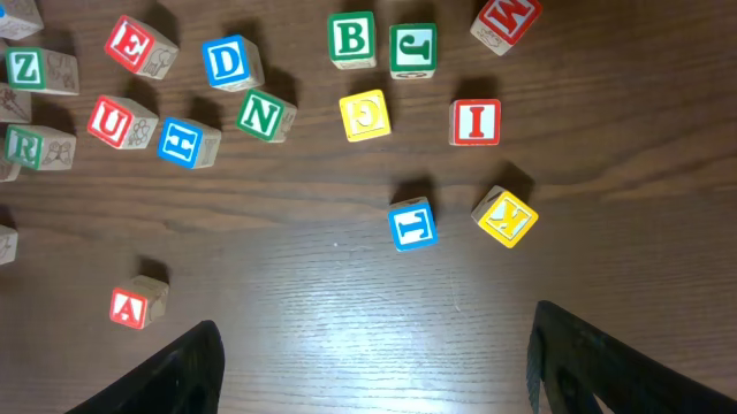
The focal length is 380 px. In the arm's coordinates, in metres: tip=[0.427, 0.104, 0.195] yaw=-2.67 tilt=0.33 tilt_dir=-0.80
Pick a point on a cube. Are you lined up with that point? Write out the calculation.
Cube: pixel (502, 214)
Spot straight below the gripper: (390, 226)
Gap right in the image ≈ 0.077 m
Gap up in the image ≈ 0.010 m
Image right, in the arm's axes = (cos(yaw), sin(yaw)) = (cos(-2.67), sin(-2.67)) = (-0.891, -0.454)
Image up, in the arm's axes = (-sin(yaw), cos(yaw)) = (0.454, -0.891)
Move = gap right × image right + gap up × image up = 0.077 × (-0.891, -0.454) + 0.010 × (0.454, -0.891) = (-0.064, -0.044) m
Goal = tip + move = (0.427, 0.104) + (-0.064, -0.044) = (0.363, 0.060) m
Distance to move = √((-0.064)² + (-0.044)²) = 0.078 m
Lined up (within 0.02 m)? 0.078 ≥ 0.02, so no
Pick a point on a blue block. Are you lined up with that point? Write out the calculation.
Blue block: pixel (410, 219)
Spot straight below the gripper: (390, 226)
Gap right in the image ≈ 0.014 m
Gap up in the image ≈ 0.005 m
Image right, in the arm's axes = (cos(yaw), sin(yaw)) = (cos(-2.67), sin(-2.67)) = (-0.891, -0.454)
Image up, in the arm's axes = (-sin(yaw), cos(yaw)) = (0.454, -0.891)
Move = gap right × image right + gap up × image up = 0.014 × (-0.891, -0.454) + 0.005 × (0.454, -0.891) = (-0.010, -0.011) m
Goal = tip + move = (0.427, 0.104) + (-0.010, -0.011) = (0.417, 0.093) m
Distance to move = √((-0.010)² + (-0.011)²) = 0.015 m
Lined up (within 0.02 m)? 0.015 < 0.02, so yes
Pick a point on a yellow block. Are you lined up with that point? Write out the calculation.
Yellow block: pixel (364, 113)
Spot straight below the gripper: (390, 226)
Gap right in the image ≈ -0.018 m
Gap up in the image ≈ 0.079 m
Image right, in the arm's axes = (cos(yaw), sin(yaw)) = (cos(-2.67), sin(-2.67)) = (-0.891, -0.454)
Image up, in the arm's axes = (-sin(yaw), cos(yaw)) = (0.454, -0.891)
Move = gap right × image right + gap up × image up = -0.018 × (-0.891, -0.454) + 0.079 × (0.454, -0.891) = (0.052, -0.062) m
Goal = tip + move = (0.427, 0.104) + (0.052, -0.062) = (0.479, 0.042) m
Distance to move = √(0.052² + (-0.062)²) = 0.081 m
Lined up (within 0.02 m)? 0.081 ≥ 0.02, so no
